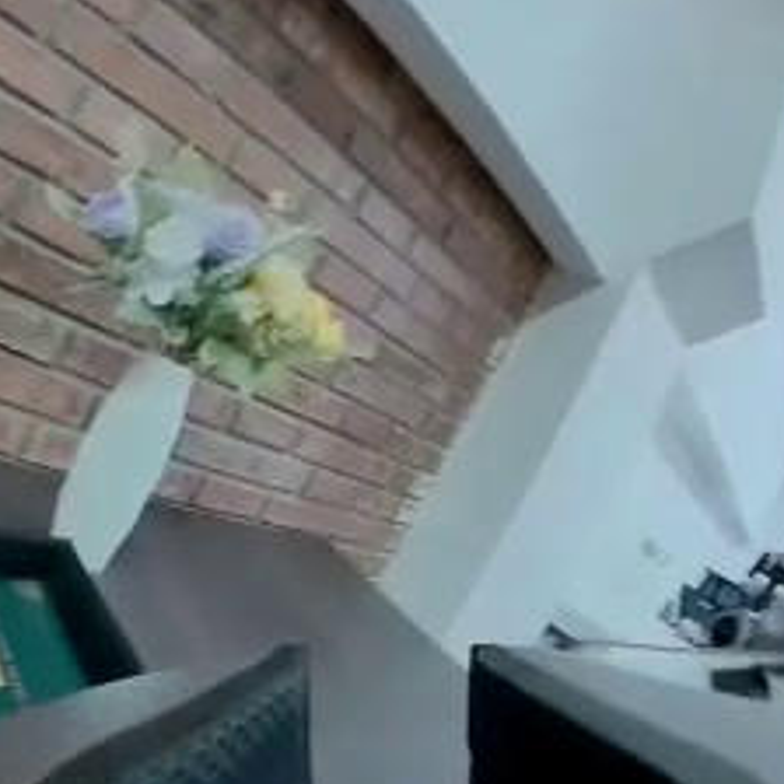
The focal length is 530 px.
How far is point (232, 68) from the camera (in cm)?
53.0
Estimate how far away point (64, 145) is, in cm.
45.4
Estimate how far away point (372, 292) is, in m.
0.780
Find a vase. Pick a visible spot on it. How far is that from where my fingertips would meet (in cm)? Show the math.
Where the fingertips would meet: pixel (426, 649), depth ≈ 11.0 cm
Vase: pixel (124, 453), depth ≈ 42.6 cm
Forward = object depth - fingertip depth = 42.6 - 11.0 = 31.6 cm
Right of the fingertips ≈ -23.7 cm
Down from the fingertips ≈ -1.3 cm
Total distance = √(forward² + right² + down²) = √(31.6² + (-23.7)² + (-1.3)²) = 39.5 cm
